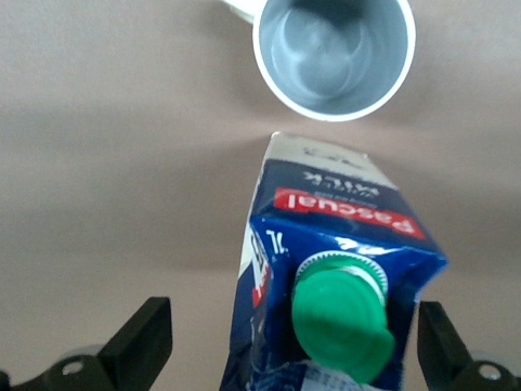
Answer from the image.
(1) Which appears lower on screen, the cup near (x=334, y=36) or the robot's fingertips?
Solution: The robot's fingertips
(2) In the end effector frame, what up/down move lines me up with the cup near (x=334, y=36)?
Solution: Up 5.6 in
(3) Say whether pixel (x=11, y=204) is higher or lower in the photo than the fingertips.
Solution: Higher
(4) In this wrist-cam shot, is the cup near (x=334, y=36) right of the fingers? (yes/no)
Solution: Yes
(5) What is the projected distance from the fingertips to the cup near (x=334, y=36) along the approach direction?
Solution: Roughly 5.9 in
